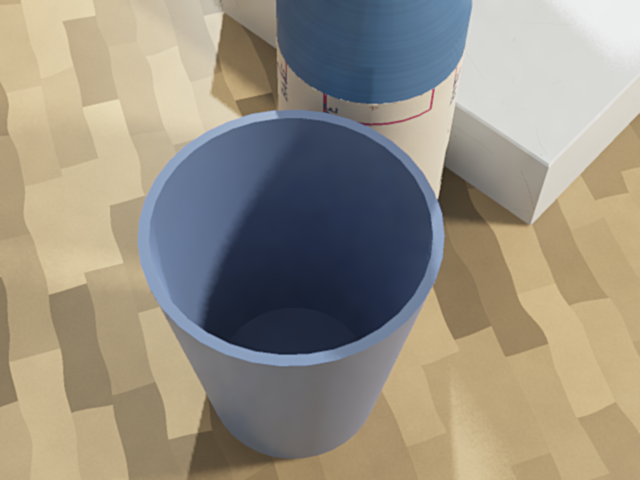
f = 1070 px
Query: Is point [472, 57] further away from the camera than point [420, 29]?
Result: yes
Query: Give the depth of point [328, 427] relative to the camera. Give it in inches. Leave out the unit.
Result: 12.8
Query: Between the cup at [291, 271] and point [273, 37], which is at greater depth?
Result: point [273, 37]
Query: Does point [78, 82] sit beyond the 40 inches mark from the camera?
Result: no
